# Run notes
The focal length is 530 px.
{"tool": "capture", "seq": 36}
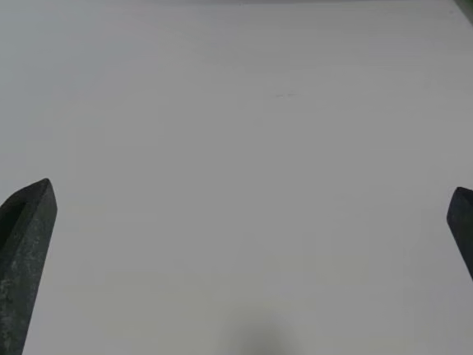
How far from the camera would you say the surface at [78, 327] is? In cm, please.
20.4 cm
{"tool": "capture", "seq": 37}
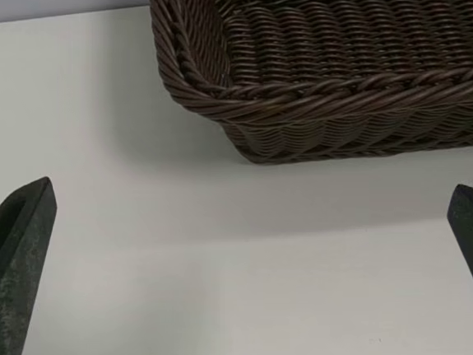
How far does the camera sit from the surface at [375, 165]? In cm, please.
33.4 cm
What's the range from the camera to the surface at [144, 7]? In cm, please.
42.4 cm
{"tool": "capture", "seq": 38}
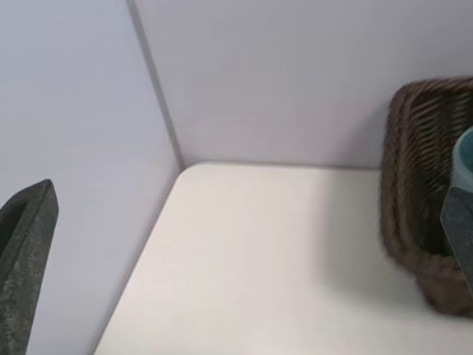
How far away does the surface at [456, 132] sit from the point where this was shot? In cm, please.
46.0 cm
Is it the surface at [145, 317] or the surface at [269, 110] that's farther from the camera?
the surface at [269, 110]
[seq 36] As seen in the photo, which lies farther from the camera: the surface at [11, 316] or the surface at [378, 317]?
the surface at [378, 317]
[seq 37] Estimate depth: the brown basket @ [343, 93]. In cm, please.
23.5 cm
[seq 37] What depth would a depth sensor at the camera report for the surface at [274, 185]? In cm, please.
33.0 cm
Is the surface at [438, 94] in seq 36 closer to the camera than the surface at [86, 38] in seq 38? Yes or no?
yes
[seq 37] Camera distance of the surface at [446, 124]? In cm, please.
30.0 cm
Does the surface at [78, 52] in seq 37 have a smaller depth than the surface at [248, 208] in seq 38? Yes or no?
yes
